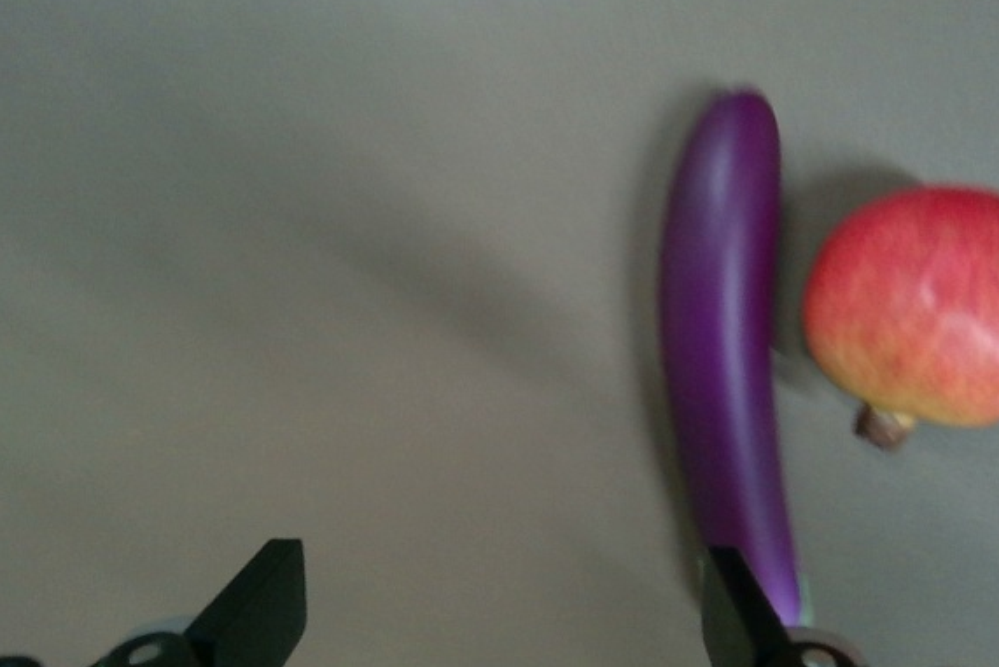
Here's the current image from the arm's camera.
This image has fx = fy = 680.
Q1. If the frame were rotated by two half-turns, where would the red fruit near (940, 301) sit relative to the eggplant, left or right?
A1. Right.

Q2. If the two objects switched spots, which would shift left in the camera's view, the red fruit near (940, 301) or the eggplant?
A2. The red fruit.

